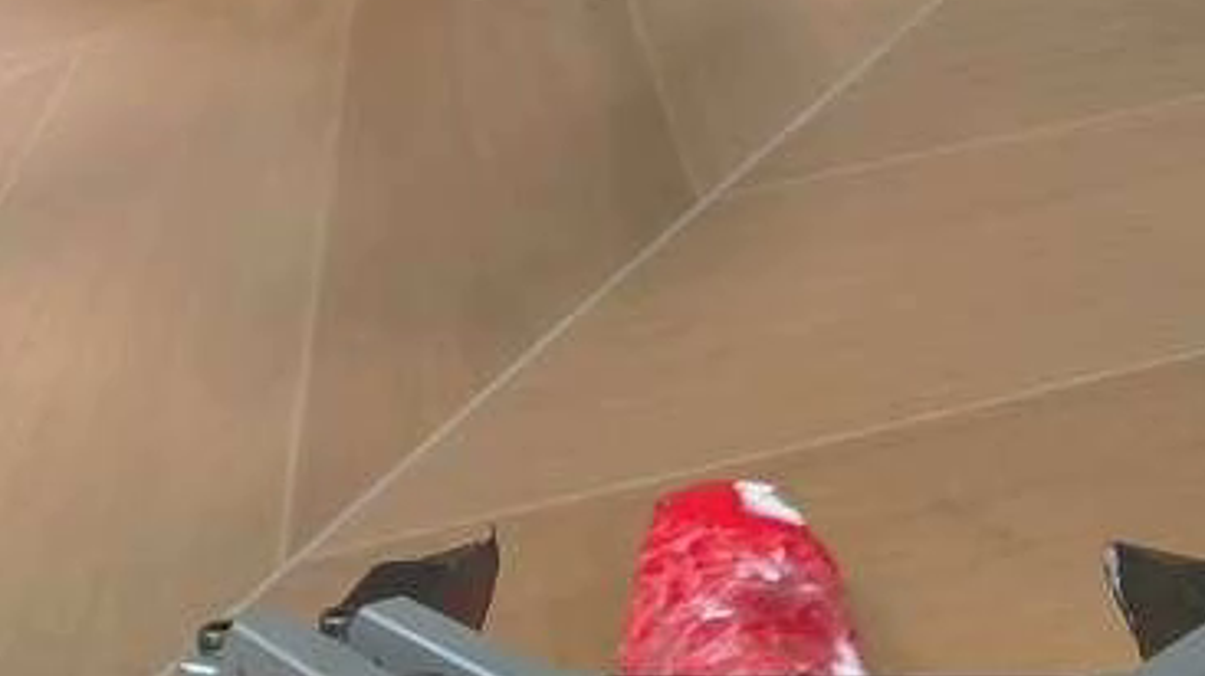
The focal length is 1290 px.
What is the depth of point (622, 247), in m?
0.449
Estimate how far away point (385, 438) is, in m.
0.379
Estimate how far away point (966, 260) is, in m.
0.419
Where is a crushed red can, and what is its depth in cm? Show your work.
Location: (740, 592)
Opposite edges: (635, 579), (842, 579)
Apparent span = 842 − 635 = 207 px
Real span ≈ 4.3 cm
Depth = focal length × real span / apparent span = 1290 × 4.3 / 207 = 26.8 cm
